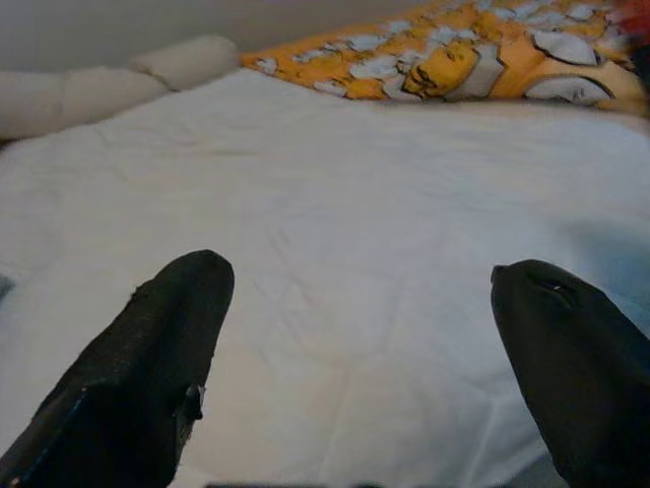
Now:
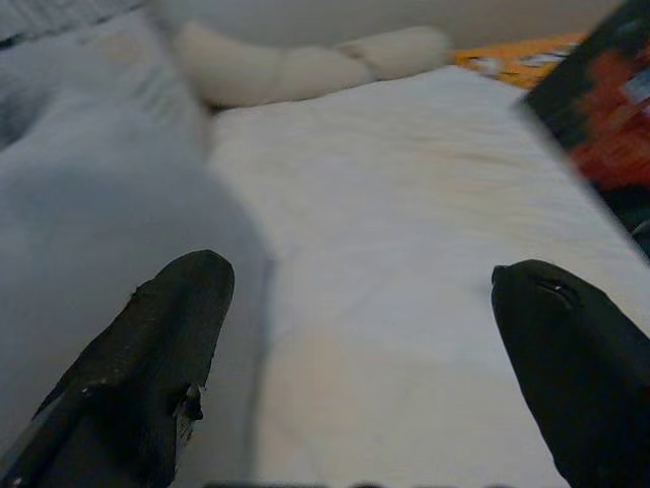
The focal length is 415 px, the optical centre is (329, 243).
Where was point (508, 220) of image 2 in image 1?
[238, 199]
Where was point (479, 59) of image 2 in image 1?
[264, 60]
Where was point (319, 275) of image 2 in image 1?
[54, 284]
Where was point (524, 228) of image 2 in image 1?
[248, 204]
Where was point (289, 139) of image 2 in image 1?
[71, 163]
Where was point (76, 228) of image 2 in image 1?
out of view
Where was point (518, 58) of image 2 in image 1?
[296, 55]
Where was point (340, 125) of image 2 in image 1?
[124, 141]
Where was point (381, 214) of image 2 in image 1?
[132, 217]
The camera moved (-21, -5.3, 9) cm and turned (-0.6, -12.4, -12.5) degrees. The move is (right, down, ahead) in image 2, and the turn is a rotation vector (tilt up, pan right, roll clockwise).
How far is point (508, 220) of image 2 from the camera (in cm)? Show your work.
Match in image 1: (238, 199)
Lens distortion: small
With the camera's turn undone = (238, 199) rotated by (0.6, 12.4, 12.5) degrees = (340, 187)
Disparity in x = 340 − 508 = -168 px
Pixels from centre = 340 − 329 = 11 px
Depth = (focal length × move right − pixels from centre × move ahead) ÷ disparity = (415 × (-21) − 11 × 9) ÷ (-168) = (-8715 − 99) ÷ (-168) = -8814 ÷ (-168) = 52.5 cm
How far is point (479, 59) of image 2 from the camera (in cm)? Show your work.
Match in image 1: (264, 60)
Lens distortion: small
With the camera's turn undone = (264, 60) rotated by (0.6, 12.4, 12.5) degrees = (395, 55)
Disparity in x = 395 − 479 = -84 px
Pixels from centre = 395 − 329 = 66 px
Depth = (focal length × move right − pixels from centre × move ahead) ÷ disparity = (415 × (-21) − 66 × 9) ÷ (-84) = (-8715 − 594) ÷ (-84) = -9309 ÷ (-84) = 110.8 cm
